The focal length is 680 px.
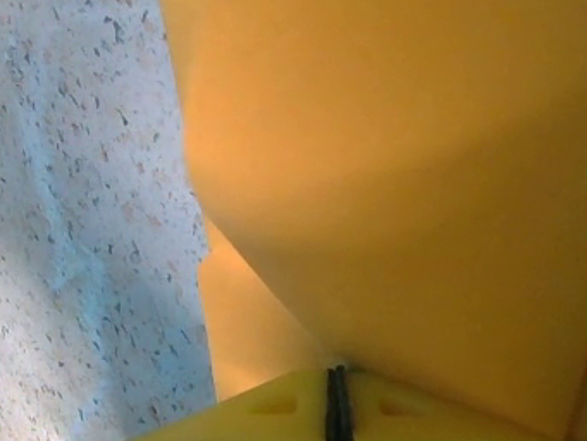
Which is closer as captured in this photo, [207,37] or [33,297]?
[207,37]

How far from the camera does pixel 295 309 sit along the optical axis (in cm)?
9.2

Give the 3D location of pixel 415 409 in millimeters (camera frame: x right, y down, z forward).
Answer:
(14, 21, 78)

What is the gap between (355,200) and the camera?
7.5 centimetres

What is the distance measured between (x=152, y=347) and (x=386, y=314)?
0.073 meters

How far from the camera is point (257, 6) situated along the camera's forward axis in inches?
3.05

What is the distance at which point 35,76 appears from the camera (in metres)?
0.137

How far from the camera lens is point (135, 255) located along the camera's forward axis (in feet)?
0.431

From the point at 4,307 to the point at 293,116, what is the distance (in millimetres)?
159

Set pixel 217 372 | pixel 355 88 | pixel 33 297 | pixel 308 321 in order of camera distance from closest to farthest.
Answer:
pixel 355 88
pixel 308 321
pixel 217 372
pixel 33 297

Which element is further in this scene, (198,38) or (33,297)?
(33,297)

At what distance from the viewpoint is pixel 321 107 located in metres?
0.075

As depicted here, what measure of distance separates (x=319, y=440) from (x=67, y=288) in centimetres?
10.7

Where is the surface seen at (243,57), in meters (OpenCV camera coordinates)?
(-0.006, -0.020, 0.082)

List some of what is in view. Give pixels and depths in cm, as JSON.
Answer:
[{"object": "paper", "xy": [465, 78], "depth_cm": 6.2}]

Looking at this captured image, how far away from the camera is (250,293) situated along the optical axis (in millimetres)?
104

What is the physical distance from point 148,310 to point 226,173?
53mm

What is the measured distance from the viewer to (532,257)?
0.065m
